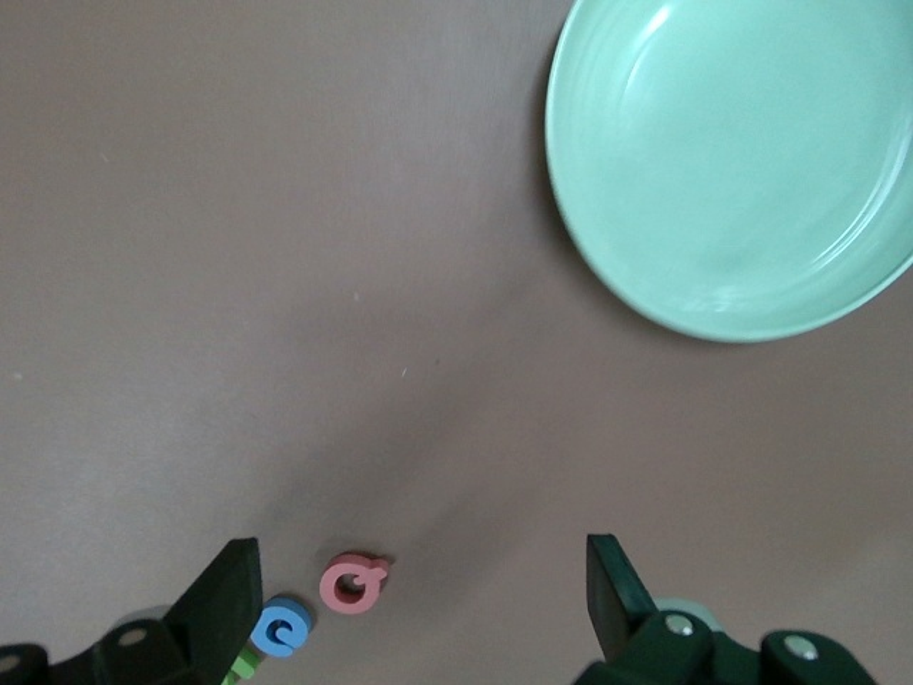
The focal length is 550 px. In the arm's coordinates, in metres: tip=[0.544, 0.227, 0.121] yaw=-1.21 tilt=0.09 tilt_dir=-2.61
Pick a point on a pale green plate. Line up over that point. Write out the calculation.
Pale green plate: pixel (733, 157)
Spot straight below the gripper: (432, 410)
Error right in the picture ≈ 0.149 m
Error up in the picture ≈ 0.124 m
Picture right, in the arm's axes = (cos(yaw), sin(yaw)) = (cos(-1.21), sin(-1.21)) = (0.353, -0.936)
Picture up, in the arm's axes = (-sin(yaw), cos(yaw)) = (0.936, 0.353)
Move = error right × picture right + error up × picture up = 0.149 × (0.353, -0.936) + 0.124 × (0.936, 0.353) = (0.169, -0.096) m
Target = tip + move = (0.544, 0.227) + (0.169, -0.096) = (0.713, 0.131) m
Distance to move = √(0.169² + (-0.096)²) = 0.194 m
Lined up already (within 0.02 m)? 0.194 ≥ 0.02, so no
